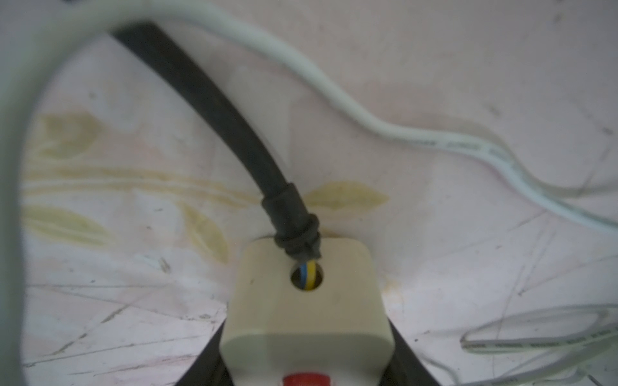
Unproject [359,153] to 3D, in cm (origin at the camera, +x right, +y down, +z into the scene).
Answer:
(1.5, -0.9, 6.0)

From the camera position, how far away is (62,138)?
5.3cm

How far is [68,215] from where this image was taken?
0.065m

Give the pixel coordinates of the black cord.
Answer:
[234,127]

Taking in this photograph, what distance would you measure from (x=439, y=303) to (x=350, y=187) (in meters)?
0.082

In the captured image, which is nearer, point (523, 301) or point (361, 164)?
point (361, 164)

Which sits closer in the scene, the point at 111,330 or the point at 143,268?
the point at 143,268

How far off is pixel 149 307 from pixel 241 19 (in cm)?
10.8

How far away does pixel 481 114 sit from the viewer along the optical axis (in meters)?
0.055

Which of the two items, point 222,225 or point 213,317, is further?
point 213,317

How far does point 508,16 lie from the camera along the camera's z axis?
0.148ft

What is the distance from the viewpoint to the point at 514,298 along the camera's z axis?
0.344ft

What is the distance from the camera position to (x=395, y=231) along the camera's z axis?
0.255 feet

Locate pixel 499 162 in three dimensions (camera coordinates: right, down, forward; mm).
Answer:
(55, -7, 61)

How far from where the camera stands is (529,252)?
0.087 meters

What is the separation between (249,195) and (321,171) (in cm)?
2.2

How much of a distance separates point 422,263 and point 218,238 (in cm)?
7.9

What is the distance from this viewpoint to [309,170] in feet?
0.203
